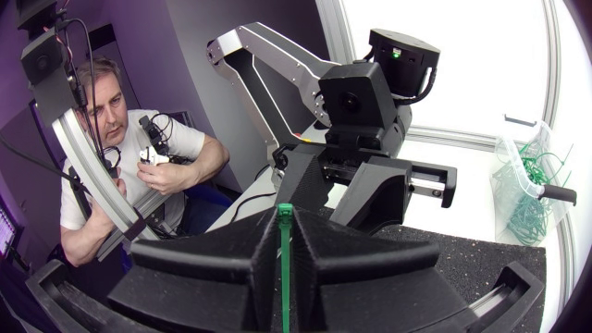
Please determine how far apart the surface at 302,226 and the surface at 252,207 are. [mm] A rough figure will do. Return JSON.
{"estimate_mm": 492}
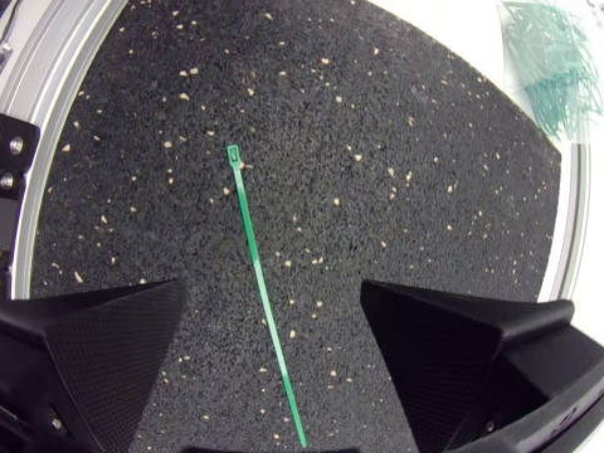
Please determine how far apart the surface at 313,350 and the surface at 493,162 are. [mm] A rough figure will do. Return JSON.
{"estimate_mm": 266}
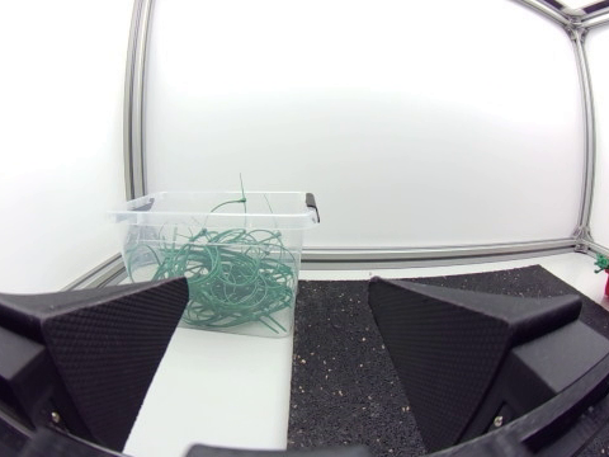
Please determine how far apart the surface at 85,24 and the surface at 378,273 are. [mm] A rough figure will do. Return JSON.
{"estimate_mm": 771}
